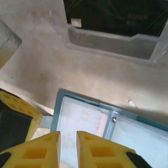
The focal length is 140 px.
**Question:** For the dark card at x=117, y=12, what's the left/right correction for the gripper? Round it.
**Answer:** 4 cm right.

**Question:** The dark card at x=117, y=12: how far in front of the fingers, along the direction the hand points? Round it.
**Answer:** 6 cm.

